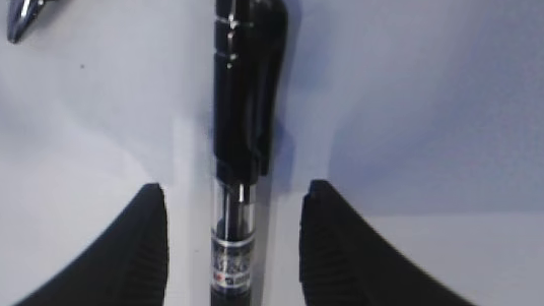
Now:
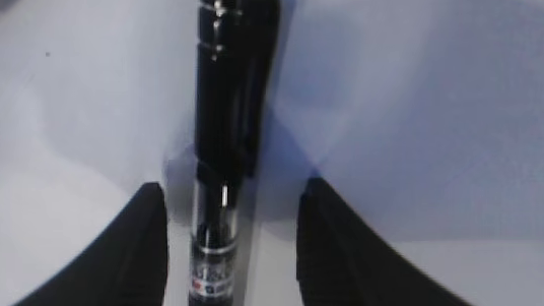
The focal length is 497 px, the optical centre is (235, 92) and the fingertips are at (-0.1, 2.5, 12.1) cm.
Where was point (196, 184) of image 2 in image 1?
[215, 181]
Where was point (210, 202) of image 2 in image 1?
[228, 199]
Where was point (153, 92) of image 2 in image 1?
[176, 97]
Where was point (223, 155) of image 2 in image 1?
[239, 154]
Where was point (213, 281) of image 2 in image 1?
[232, 272]
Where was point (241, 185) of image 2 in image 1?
[256, 182]
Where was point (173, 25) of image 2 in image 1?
[193, 37]
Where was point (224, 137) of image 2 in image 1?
[240, 138]
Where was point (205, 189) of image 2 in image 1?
[223, 186]
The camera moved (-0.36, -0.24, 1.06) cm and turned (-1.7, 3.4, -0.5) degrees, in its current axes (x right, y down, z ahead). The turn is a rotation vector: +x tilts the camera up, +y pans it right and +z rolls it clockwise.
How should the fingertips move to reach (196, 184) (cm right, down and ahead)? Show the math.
Same point in image 1: (215, 181)
Lens distortion: small
Corrected for the turn = (215, 181) rotated by (1.7, -3.4, 0.5) degrees = (185, 166)
Parallax in y = 166 − 184 = -18 px
Pixels from centre = 166 − 92 = 74 px
Depth = (focal length × move down − pixels from centre × move ahead) ÷ parallax = (497 × (-0.24) − 74 × 1.06) ÷ (-18) = (-119.28 − 78.44) ÷ (-18) = -197.72 ÷ (-18) = 11.0 cm
Right of the camera = (x − centre x) × depth ÷ focal length = (196 − 235) × 11.0 ÷ 497 = -0.9 cm
Down from the camera = (y − centre y) × depth ÷ focal length = (184 − 92) × 11.0 ÷ 497 = 2.0 cm
From the fingertips = (right, down, depth) − fingertips = (-0.9, 2.0, 11.0) − (-0.1, 2.5, 12.1) = (-0.8, -0.5, -1.1) cm
Between the fingers? yes
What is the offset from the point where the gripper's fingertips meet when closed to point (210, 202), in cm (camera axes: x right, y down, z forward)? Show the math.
Same point in image 1: (228, 199)
Lens distortion: small
Corrected for the turn = (228, 199) rotated by (1.7, -3.4, 0.5) degrees = (198, 184)
Parallax in y = 184 − 202 = -18 px
Pixels from centre = 184 − 92 = 92 px
Depth = (focal length × move down − pixels from centre × move ahead) ÷ parallax = (497 × (-0.24) − 92 × 1.06) ÷ (-18) = (-119.28 − 97.52) ÷ (-18) = -216.8 ÷ (-18) = 12.0 cm
Right of the camera = (x − centre x) × depth ÷ focal length = (210 − 235) × 12.0 ÷ 497 = -0.6 cm
Down from the camera = (y − centre y) × depth ÷ focal length = (202 − 92) × 12.0 ÷ 497 = 2.7 cm
From the fingertips = (right, down, depth) − fingertips = (-0.6, 2.7, 12.0) − (-0.1, 2.5, 12.1) = (-0.5, 0.2, -0.1) cm
Between the fingers? yes
